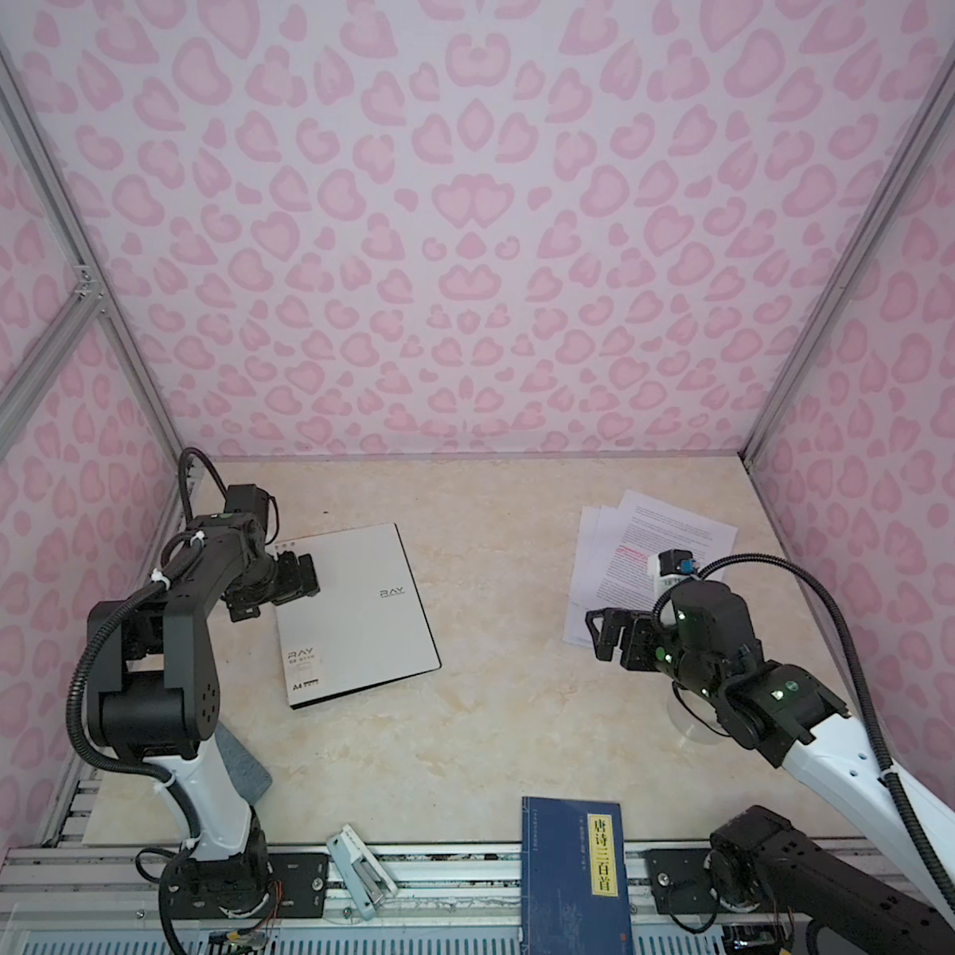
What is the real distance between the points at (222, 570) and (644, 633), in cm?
48.4
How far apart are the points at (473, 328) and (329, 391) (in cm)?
30.1
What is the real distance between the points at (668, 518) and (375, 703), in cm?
65.5
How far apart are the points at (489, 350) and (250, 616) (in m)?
0.612
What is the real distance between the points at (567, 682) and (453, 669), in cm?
17.8
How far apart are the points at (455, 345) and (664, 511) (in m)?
0.512
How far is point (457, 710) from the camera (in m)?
0.897
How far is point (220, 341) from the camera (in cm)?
104.8
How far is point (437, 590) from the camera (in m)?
1.031
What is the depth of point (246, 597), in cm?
86.2
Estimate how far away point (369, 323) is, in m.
1.031
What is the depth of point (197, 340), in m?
1.045
